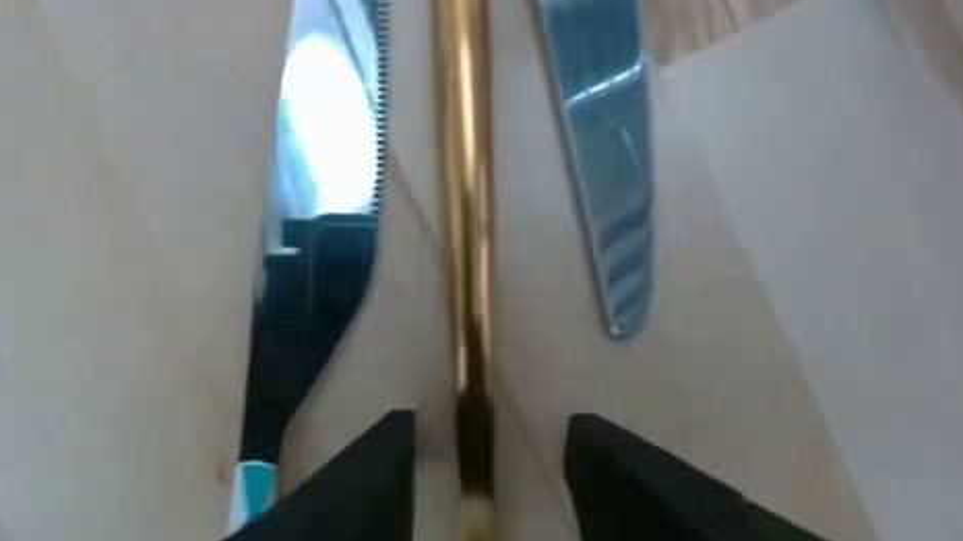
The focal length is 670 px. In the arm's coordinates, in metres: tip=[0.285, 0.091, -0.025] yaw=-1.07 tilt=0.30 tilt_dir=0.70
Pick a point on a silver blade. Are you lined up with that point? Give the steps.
Silver blade: pixel (329, 168)
Going straight down, the gripper lands at: (500, 438)
Error right in the picture ~ -0.024 m
Error up in the picture ~ 0.040 m
Picture right, in the arm's axes = (cos(yaw), sin(yaw)) = (cos(-1.07), sin(-1.07)) = (0.480, -0.877)
Picture up, in the arm's axes = (-sin(yaw), cos(yaw)) = (0.877, 0.480)
Move = error right * picture right + error up * picture up = -0.024 * (0.480, -0.877) + 0.040 * (0.877, 0.480) = (0.024, 0.040) m
Target = tip + move = (0.285, 0.091) + (0.024, 0.040) = (0.309, 0.131) m
Distance to move = sqrt(0.024**2 + 0.040**2) = 0.047 m
Lined up (within 0.02 m)? 0.047 >= 0.02, so no
